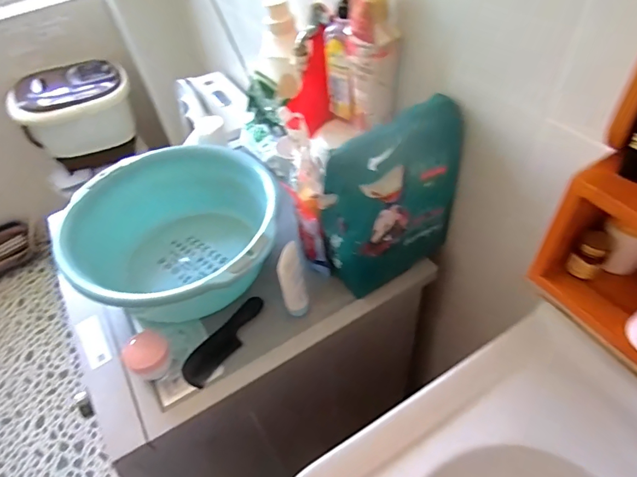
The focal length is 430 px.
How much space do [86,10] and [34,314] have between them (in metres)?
1.198

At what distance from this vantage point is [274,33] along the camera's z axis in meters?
0.837

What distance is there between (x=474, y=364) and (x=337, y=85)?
50.2 centimetres

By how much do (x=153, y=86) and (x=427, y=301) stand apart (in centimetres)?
128.0

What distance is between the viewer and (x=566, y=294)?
43.7 cm

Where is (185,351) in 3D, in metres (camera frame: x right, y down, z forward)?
(-0.215, 0.183, 0.698)

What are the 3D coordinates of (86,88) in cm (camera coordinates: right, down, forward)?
(-81.2, -52.5, 151.3)

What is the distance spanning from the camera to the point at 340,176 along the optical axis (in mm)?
563

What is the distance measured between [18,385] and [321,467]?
4.876 feet

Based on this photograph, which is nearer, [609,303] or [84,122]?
[609,303]

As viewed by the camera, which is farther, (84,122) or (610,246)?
(84,122)

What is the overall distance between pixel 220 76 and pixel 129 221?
75.3cm

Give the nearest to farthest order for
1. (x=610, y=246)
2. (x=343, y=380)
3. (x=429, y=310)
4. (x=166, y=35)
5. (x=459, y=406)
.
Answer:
(x=610, y=246) < (x=459, y=406) < (x=343, y=380) < (x=429, y=310) < (x=166, y=35)

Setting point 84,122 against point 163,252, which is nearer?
point 163,252

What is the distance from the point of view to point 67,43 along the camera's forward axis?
5.408 ft

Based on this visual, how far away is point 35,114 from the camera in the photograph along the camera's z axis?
1.517 meters

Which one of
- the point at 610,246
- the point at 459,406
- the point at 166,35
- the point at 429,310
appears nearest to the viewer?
the point at 610,246

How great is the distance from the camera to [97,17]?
166.7 centimetres

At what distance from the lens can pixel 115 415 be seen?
1472mm

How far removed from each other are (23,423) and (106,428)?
0.941ft

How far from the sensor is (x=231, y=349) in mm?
693

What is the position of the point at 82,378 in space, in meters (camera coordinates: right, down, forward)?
(-0.827, 0.492, 1.513)

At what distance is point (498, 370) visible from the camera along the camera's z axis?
0.583 m
